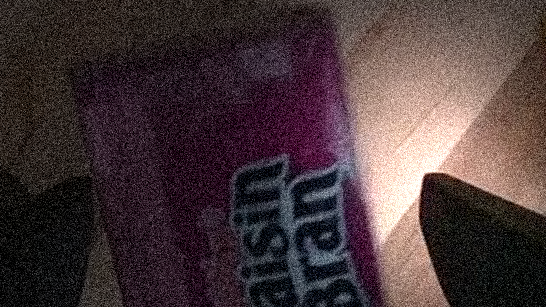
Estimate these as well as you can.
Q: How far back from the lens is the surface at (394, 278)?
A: ~21.8 centimeters
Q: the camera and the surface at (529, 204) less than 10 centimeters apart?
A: No
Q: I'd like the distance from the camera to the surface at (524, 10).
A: ~20.0 centimeters
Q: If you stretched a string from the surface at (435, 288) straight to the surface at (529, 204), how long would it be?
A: ~4.5 centimeters
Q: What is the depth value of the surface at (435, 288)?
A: ~21.9 centimeters
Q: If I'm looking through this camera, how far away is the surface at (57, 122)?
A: ~21.1 centimeters
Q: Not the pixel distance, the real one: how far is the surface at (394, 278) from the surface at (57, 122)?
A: ~14.2 centimeters
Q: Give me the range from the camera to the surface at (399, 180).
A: ~21.2 centimeters
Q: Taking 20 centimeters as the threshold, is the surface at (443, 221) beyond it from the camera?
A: No
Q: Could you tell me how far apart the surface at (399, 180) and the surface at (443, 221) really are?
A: ~11.2 centimeters
